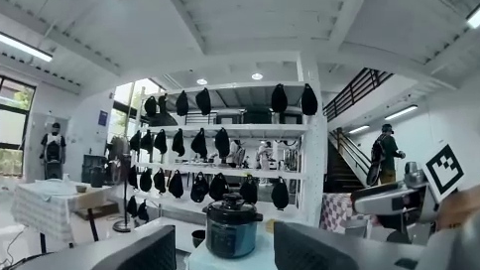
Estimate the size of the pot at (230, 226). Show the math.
Real size ≈ 29.6 cm
Edges: (232, 193), (235, 257)
Apparent size = √((235 − 232)² + (257 − 193)²) = 64 px
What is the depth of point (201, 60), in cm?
214.6
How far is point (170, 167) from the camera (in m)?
1.505
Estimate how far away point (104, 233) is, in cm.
160.7
